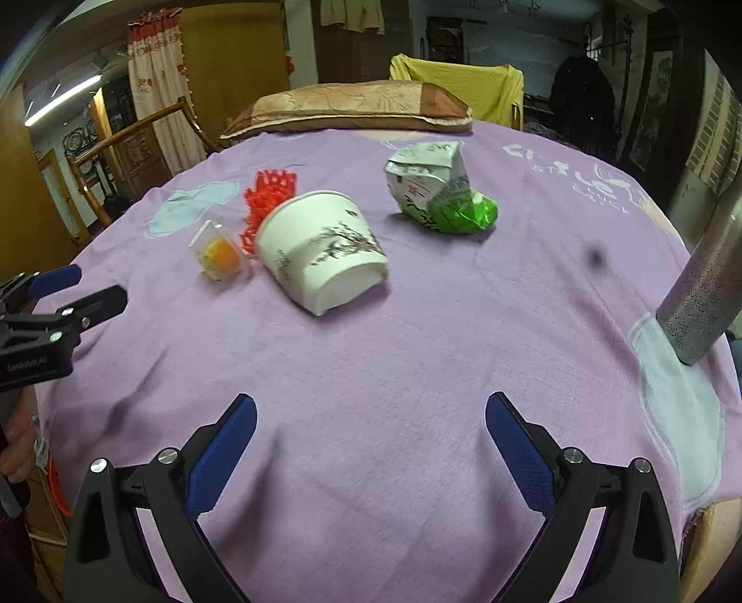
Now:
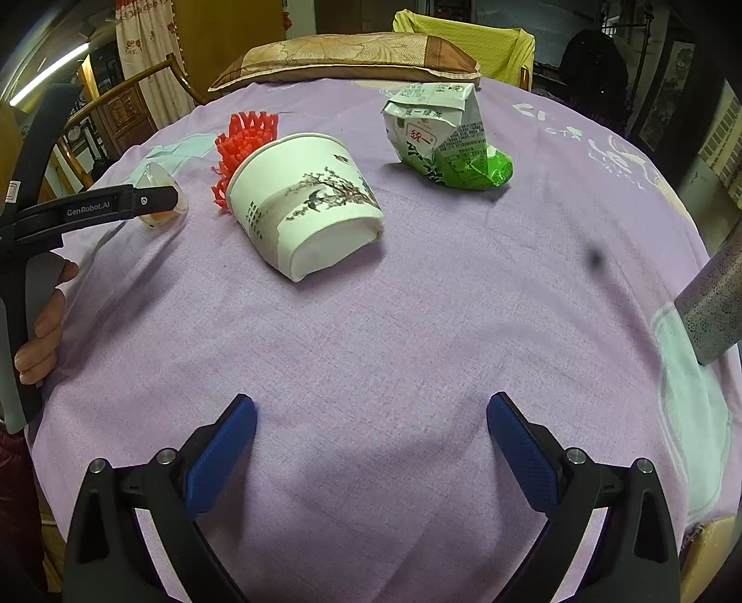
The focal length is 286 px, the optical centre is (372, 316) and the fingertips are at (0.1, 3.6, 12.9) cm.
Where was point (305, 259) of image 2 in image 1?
[326, 298]
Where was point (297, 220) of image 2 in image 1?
[319, 265]
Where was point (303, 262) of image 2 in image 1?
[324, 300]
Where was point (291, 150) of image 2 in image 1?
[310, 205]
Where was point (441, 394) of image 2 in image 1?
[438, 400]
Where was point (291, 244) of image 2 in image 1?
[314, 285]
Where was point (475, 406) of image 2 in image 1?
[467, 409]
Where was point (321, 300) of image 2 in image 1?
[340, 330]
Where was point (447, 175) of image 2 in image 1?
[440, 222]
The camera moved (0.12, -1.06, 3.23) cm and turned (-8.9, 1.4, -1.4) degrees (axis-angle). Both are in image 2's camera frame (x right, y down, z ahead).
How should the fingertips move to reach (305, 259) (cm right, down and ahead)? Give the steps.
Match in image 1: (326, 298)
Lens distortion: too large to triangulate
Depth by eye ≈ 13.0 cm
Right of the camera ≈ -3.2 cm
Down from the camera ≈ -2.7 cm
Offset = (right, down, depth) − fingertips = (-3.2, -2.7, 13.0) − (0.1, 3.6, 12.9) = (-3.3, -6.3, 0.1) cm
Is that point where the fingertips would close? no
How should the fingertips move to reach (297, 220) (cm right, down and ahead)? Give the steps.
Match in image 1: (319, 265)
Lens distortion: too large to triangulate
Depth by eye ≈ 12.3 cm
Right of the camera ≈ -3.5 cm
Down from the camera ≈ -4.4 cm
Offset = (right, down, depth) − fingertips = (-3.5, -4.4, 12.3) − (0.1, 3.6, 12.9) = (-3.6, -8.0, -0.6) cm
Is that point where the fingertips would close? no
